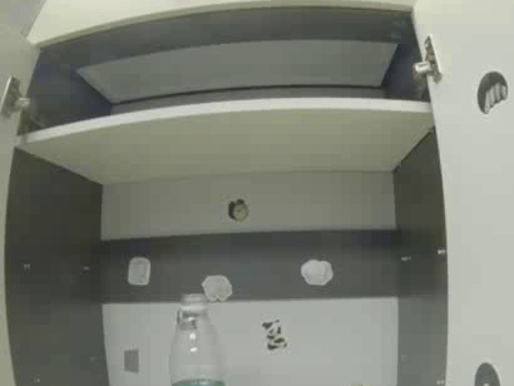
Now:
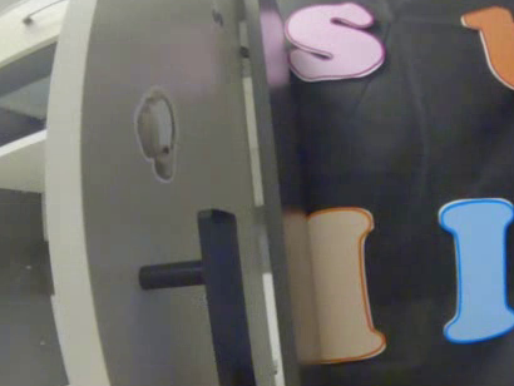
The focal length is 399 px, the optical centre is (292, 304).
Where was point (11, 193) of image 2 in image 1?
[78, 179]
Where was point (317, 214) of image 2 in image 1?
hidden
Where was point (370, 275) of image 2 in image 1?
hidden
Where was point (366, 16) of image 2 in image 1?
hidden
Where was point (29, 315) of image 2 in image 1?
[79, 325]
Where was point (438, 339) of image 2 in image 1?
hidden
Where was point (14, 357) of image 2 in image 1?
[63, 374]
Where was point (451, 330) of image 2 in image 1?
hidden
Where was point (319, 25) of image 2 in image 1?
hidden
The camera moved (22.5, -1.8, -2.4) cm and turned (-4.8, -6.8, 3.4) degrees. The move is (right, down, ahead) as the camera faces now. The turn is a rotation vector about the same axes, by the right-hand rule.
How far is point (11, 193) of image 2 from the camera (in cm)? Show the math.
Same point in image 1: (78, 179)
Lens distortion: too large to triangulate
Depth ≈ 56.4 cm
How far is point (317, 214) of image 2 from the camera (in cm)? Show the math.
Same point in image 1: hidden, so can't triangulate
Depth ≈ 66.8 cm
